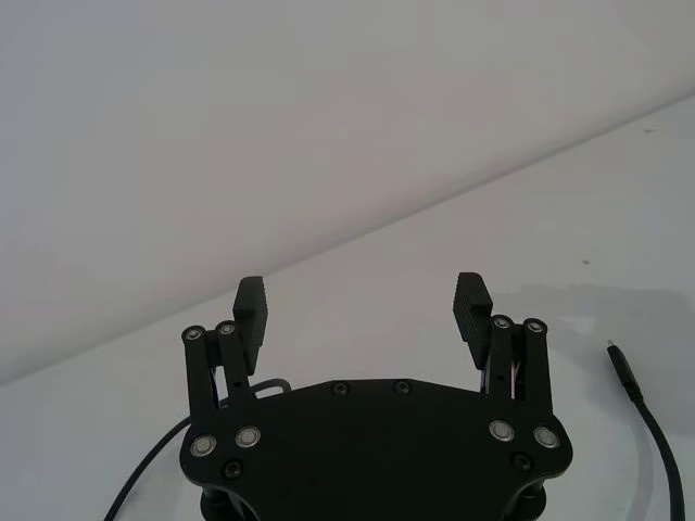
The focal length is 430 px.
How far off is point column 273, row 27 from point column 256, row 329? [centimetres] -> 29.2
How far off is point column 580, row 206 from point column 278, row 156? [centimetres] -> 28.9
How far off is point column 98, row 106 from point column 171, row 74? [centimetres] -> 6.1
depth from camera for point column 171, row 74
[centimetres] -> 33.8
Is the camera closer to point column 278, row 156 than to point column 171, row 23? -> Nope.
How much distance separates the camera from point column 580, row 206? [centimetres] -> 39.8
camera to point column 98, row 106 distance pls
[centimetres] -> 33.0
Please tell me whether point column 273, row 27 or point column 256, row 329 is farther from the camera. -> point column 273, row 27
